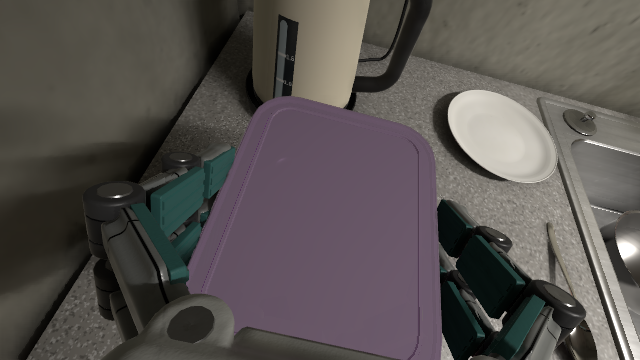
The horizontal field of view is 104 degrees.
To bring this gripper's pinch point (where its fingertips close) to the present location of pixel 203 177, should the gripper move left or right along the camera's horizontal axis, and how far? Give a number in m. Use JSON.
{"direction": "left", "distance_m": 0.055}

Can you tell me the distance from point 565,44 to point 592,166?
26.9 cm

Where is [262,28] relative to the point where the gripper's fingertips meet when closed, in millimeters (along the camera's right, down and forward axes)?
(-71, -190, 137)

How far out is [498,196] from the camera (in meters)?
0.393

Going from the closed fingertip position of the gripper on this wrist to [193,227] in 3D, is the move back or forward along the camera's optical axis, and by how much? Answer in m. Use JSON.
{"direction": "back", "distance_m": 0.036}

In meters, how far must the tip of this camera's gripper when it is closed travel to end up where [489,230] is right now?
0.079

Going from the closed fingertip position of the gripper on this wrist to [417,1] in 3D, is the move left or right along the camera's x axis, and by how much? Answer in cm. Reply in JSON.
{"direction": "right", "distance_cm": 9.8}

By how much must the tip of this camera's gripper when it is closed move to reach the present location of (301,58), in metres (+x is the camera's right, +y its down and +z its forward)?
(-0.027, -0.157, 0.139)

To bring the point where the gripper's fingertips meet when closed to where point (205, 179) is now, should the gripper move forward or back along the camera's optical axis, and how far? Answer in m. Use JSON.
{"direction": "back", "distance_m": 0.033}

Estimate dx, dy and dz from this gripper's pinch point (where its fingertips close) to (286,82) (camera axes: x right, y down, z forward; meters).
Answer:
(-0.048, -0.140, 0.167)

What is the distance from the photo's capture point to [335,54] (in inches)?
11.40

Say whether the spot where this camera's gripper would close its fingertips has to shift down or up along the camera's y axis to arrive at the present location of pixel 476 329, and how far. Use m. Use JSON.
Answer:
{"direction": "down", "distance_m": 0.041}

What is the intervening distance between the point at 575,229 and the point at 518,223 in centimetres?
9.8

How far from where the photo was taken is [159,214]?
8.3cm

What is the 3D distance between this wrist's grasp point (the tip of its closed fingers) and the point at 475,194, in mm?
337

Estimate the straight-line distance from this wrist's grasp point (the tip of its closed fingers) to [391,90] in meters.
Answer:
0.394

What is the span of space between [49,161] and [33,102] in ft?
0.172

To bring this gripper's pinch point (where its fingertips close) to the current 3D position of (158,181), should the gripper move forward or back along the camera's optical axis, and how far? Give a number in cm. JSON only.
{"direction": "back", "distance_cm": 5.9}

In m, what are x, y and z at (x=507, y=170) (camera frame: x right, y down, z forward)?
(0.306, -0.015, 0.408)

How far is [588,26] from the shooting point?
0.430 m
